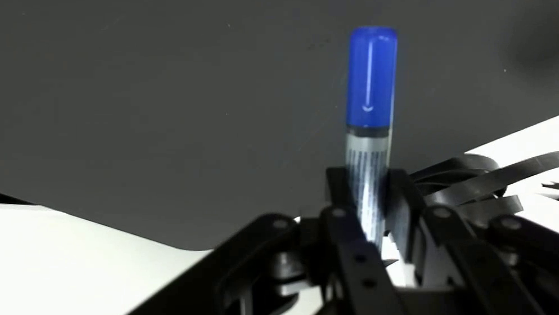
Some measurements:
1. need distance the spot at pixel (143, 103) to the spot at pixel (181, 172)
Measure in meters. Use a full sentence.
From the spot at pixel (143, 103) to the spot at pixel (181, 172) it is 0.13 m.
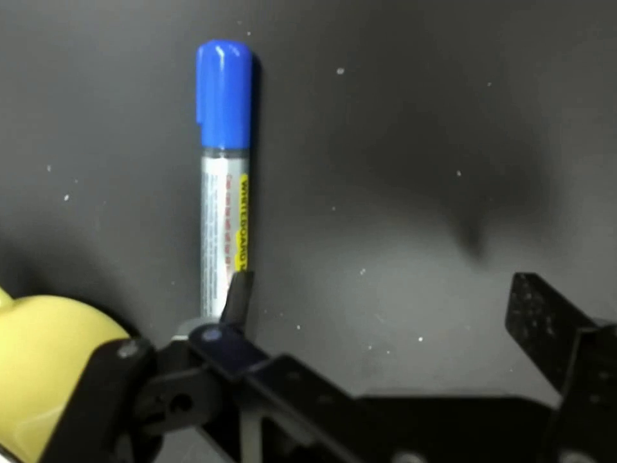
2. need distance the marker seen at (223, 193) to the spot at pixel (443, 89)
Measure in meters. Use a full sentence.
From the marker seen at (223, 193) to the spot at pixel (443, 89) it is 0.09 m.
